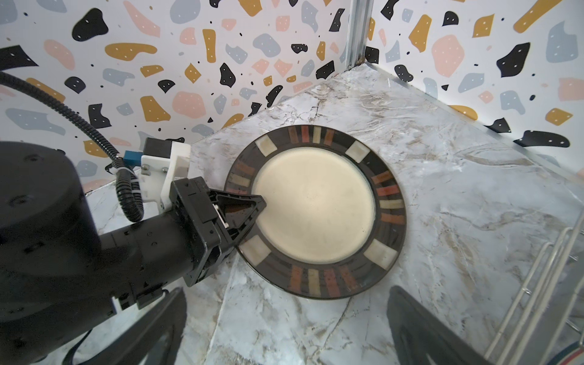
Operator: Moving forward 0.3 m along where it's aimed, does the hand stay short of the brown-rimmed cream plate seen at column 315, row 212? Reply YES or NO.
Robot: NO
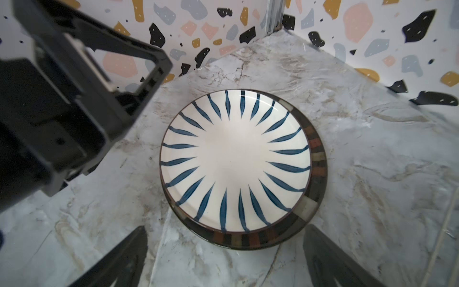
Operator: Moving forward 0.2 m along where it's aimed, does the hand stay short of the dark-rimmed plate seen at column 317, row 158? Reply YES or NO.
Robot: NO
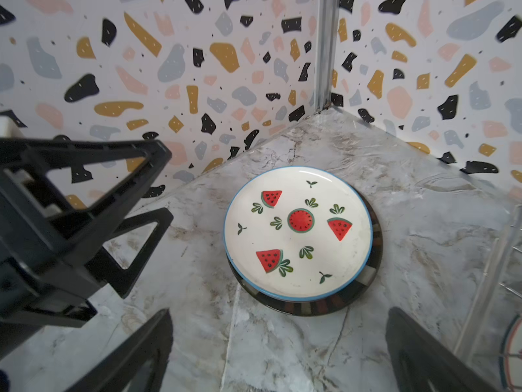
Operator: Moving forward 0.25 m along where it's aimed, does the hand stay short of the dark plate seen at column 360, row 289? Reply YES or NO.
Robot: NO
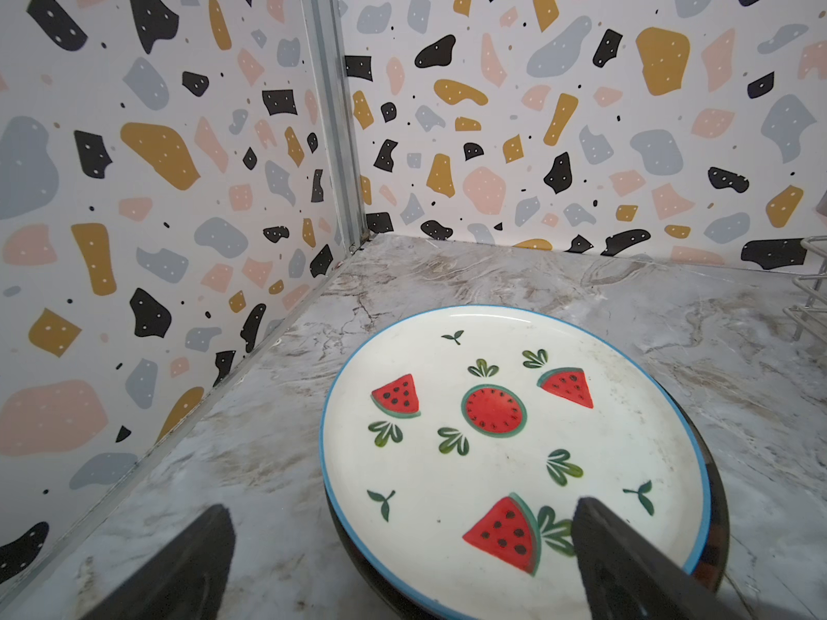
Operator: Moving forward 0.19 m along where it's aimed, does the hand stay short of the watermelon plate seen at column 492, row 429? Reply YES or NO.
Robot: NO
